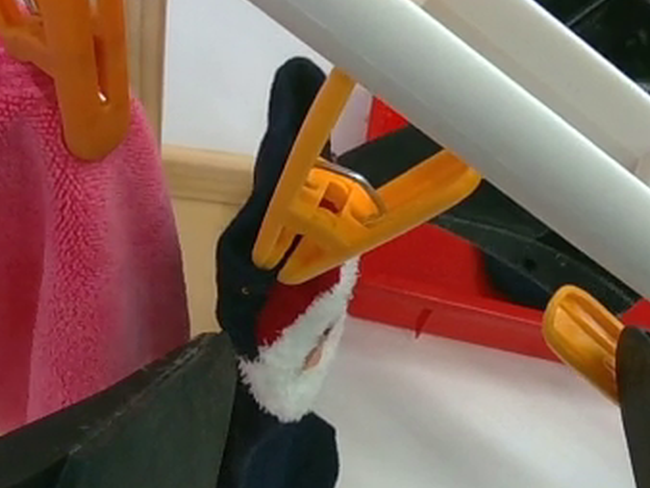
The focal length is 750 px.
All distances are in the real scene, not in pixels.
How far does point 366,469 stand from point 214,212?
9.56 inches

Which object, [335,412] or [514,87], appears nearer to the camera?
[514,87]

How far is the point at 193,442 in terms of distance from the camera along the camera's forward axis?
0.418 ft

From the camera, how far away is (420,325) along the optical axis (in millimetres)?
583

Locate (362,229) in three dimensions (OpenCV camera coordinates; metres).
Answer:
(0.008, -0.003, 0.156)

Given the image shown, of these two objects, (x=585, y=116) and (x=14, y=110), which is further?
(x=14, y=110)

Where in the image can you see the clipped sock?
(274, 437)

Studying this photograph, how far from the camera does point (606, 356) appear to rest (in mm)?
140

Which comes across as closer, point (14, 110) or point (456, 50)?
point (456, 50)

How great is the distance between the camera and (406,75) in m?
0.11

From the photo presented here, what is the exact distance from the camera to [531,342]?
0.58 m

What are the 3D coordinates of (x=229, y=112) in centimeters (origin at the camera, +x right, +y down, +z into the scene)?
(-8.6, -12.2, 71.4)

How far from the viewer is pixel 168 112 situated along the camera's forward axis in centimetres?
70.0

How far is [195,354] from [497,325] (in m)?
0.46

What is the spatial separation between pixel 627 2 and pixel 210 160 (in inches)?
16.96

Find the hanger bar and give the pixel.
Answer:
[427, 62]

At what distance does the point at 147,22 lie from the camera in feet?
1.53

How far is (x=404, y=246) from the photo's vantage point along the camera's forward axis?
65.5 cm

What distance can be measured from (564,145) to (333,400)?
47.3 cm
